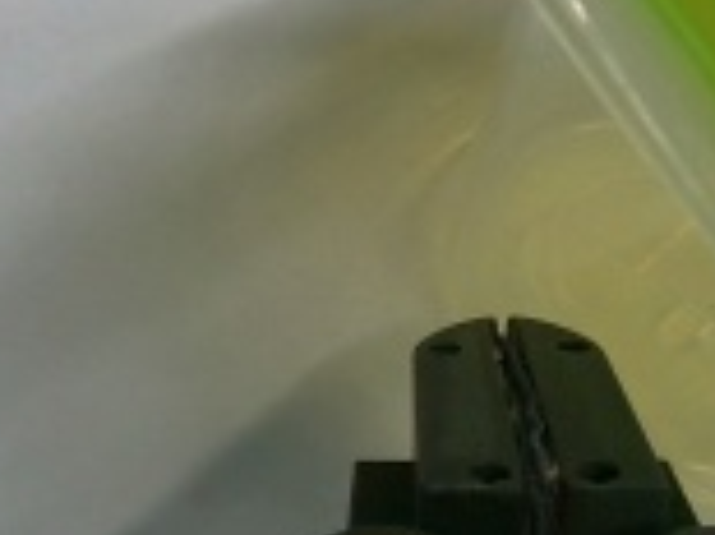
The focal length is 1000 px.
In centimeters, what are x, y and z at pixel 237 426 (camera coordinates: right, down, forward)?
(-1.4, 1.9, 11.7)

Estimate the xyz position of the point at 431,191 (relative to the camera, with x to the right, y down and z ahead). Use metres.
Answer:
(0.010, -0.010, 0.137)

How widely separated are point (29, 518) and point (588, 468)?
0.06 m

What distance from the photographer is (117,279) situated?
0.12 m

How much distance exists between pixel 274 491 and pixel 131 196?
4.2 centimetres

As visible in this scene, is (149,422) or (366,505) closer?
(366,505)

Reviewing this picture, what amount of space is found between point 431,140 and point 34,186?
5.3 cm

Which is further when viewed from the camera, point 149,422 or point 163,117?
point 163,117

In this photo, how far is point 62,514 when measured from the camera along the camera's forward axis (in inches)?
4.22

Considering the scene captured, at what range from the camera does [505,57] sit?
0.15 meters

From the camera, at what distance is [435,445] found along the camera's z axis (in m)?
0.08

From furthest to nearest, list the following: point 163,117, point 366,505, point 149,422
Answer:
1. point 163,117
2. point 149,422
3. point 366,505

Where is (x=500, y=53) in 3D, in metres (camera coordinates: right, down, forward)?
(0.022, -0.032, 0.157)

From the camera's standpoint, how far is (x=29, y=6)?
14.0cm

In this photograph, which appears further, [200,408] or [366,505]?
[200,408]

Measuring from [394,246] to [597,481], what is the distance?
61mm

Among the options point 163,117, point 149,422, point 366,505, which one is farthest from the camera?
point 163,117

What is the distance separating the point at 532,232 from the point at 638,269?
16 mm

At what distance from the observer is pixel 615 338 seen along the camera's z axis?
13.1 cm

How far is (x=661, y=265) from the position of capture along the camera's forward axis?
135mm

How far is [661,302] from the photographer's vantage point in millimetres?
133

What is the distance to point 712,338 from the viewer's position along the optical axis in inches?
5.21
